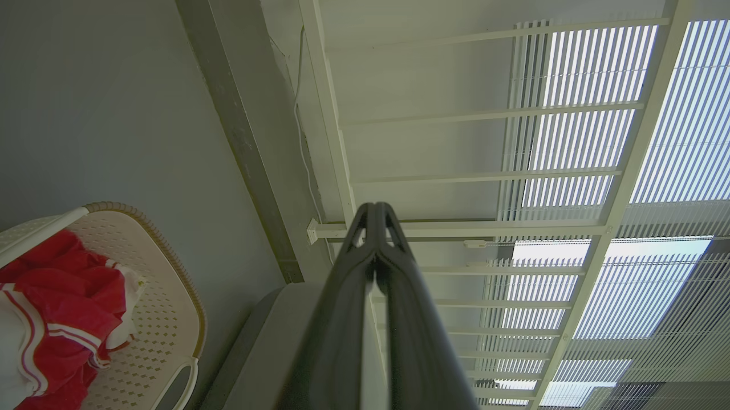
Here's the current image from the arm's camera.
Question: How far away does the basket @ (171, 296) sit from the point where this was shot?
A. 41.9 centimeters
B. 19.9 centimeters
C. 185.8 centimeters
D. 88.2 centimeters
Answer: A.

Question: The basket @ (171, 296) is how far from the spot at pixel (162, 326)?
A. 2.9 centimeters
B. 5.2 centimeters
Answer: B.

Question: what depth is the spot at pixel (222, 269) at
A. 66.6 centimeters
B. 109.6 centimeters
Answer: A.

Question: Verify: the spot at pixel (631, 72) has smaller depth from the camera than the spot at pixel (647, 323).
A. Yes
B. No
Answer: A.

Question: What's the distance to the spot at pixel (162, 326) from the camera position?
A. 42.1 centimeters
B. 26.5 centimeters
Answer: A.

